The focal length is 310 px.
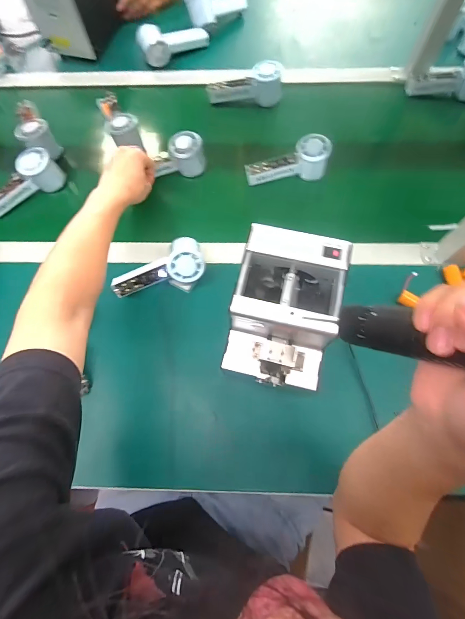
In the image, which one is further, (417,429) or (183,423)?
(183,423)

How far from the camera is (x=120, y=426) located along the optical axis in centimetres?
45.2

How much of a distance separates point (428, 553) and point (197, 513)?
0.594 m

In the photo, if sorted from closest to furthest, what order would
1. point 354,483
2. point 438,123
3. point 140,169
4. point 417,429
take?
point 417,429
point 354,483
point 140,169
point 438,123

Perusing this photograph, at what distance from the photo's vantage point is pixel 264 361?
38.6 cm

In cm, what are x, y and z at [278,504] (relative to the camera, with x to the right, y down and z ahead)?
(8.4, 35.5, 56.7)

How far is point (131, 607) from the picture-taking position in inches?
9.14

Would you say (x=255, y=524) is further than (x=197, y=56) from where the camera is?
No

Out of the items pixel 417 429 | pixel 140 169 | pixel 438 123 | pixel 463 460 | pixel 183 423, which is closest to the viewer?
pixel 463 460

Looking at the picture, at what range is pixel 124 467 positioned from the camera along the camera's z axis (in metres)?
0.424

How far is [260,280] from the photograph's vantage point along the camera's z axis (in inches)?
18.16

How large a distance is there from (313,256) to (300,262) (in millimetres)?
18

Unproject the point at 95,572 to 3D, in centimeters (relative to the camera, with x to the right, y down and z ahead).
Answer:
(-9.8, 18.9, 22.4)

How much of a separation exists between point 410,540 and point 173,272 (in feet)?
1.418

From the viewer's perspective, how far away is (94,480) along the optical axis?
407mm

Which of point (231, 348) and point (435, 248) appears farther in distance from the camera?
point (435, 248)

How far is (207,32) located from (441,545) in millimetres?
1309

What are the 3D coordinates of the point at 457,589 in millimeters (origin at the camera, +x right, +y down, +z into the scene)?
(489, 610, 677)

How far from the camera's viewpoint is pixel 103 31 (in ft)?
2.395

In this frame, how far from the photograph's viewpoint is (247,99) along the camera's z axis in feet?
2.164

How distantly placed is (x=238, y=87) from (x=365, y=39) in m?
0.414

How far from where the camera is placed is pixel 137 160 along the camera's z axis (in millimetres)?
509

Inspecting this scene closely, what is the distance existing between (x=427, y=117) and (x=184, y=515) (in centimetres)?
99.3
